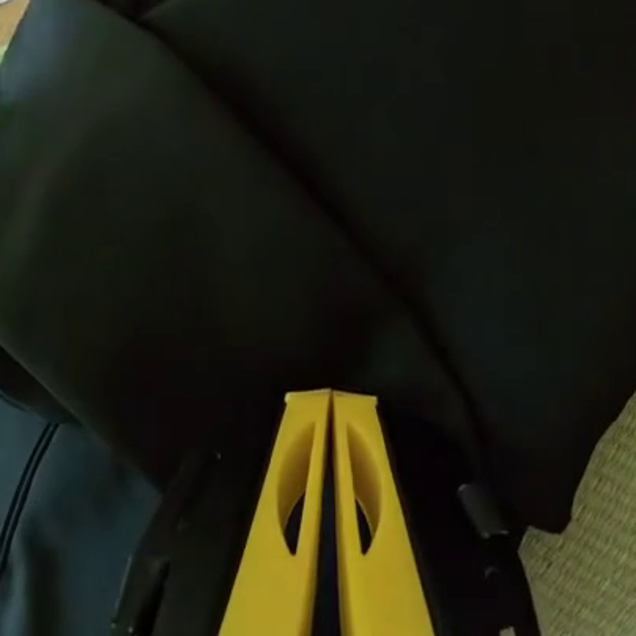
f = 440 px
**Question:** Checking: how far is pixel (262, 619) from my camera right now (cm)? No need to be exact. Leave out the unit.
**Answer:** 6

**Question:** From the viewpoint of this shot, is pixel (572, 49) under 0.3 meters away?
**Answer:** Yes

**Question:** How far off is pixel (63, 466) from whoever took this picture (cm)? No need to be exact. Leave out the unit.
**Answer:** 25

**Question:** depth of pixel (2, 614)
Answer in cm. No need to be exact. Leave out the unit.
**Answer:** 26

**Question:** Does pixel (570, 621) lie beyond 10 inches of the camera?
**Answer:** No

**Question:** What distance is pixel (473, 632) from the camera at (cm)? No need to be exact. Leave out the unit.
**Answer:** 5

